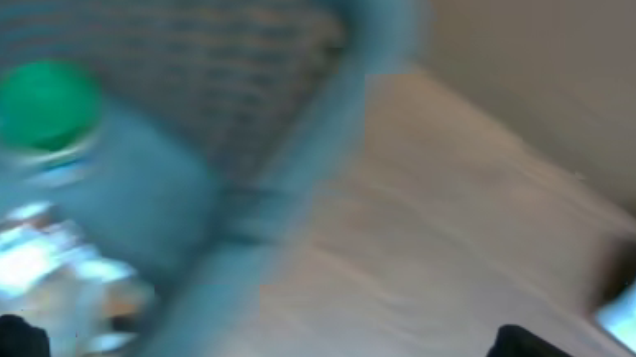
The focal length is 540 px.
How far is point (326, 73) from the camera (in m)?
0.294
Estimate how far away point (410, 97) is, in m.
0.603
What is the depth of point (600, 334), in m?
0.512
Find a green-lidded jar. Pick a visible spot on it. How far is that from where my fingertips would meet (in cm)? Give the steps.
Where the fingertips would meet: at (256, 350), depth ≈ 9.5 cm
Green-lidded jar: at (46, 96), depth ≈ 37.6 cm
Forward = object depth − fingertip depth = 37.6 − 9.5 = 28.1 cm
Right of the fingertips ≈ -15.1 cm
Down from the fingertips ≈ -8.0 cm
Total distance = √(forward² + right² + down²) = √(28.1² + (-15.1)² + (-8.0)²) = 32.9 cm
